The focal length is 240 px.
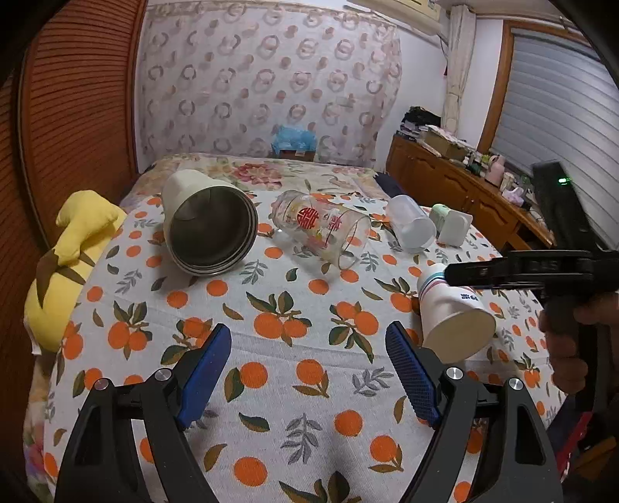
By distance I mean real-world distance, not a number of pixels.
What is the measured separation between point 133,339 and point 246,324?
4.08 inches

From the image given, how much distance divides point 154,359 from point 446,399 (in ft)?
0.63

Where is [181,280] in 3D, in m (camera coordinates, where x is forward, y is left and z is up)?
(0.213, 0.128, -0.017)

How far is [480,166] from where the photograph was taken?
4.810ft

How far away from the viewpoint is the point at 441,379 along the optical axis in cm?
7.1

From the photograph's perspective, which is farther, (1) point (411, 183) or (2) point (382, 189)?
(1) point (411, 183)

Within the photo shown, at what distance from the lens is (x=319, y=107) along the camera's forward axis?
5.841ft

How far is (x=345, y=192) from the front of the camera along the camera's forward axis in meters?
1.15

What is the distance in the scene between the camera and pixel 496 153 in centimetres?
137.4

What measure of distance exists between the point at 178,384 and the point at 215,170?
1250 mm

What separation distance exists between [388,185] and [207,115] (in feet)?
5.21

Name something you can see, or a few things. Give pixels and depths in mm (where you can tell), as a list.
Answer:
- cream insulated tumbler (205, 224): 259 mm
- orange-print tablecloth (310, 372): 169 mm
- frosted plastic cup (410, 224): 298 mm
- yellow plush toy (66, 271)
- small white-and-green container (453, 226): 347 mm
- printed clear glass (321, 228)

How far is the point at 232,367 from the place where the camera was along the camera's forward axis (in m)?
0.16

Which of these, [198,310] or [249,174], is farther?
[249,174]

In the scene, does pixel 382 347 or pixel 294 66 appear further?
pixel 294 66

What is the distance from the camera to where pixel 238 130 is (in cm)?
178.0

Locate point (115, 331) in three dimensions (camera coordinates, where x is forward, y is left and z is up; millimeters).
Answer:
(152, 171, -60)

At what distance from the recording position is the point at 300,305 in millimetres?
219
